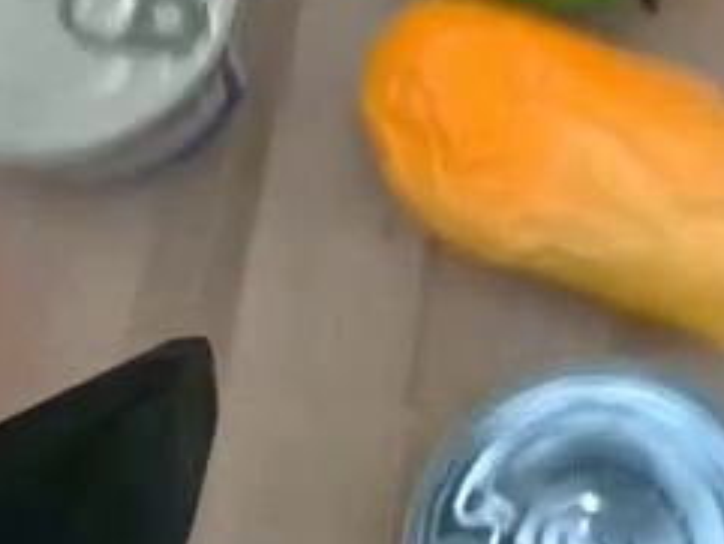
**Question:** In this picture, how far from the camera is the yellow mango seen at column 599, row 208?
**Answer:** 198 millimetres

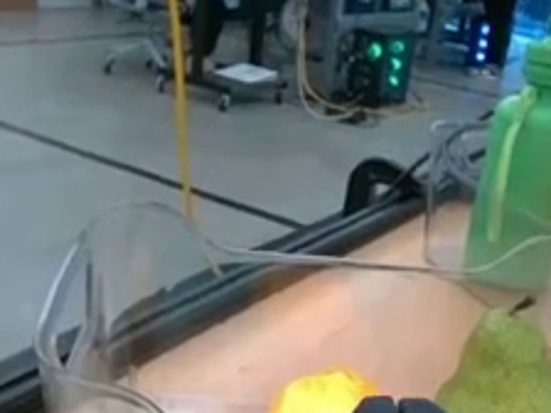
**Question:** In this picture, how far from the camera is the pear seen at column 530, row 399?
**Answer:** 307 millimetres

